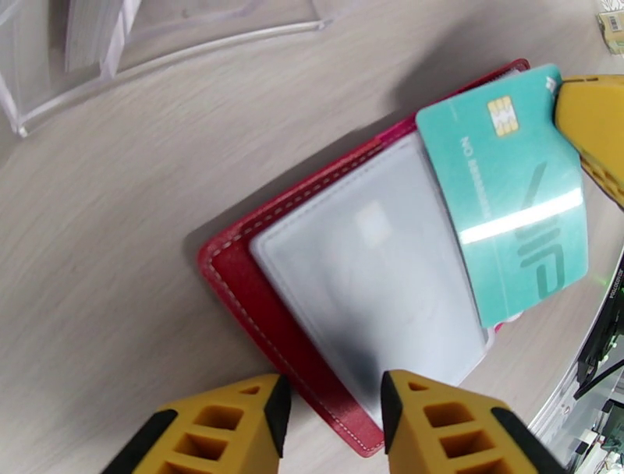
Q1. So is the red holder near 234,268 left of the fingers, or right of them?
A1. left

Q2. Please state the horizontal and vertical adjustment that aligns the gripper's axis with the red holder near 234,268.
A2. 2.3 centimetres left, 4.2 centimetres up

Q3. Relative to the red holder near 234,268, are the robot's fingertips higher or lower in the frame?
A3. lower

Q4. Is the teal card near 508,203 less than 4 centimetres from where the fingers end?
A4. no

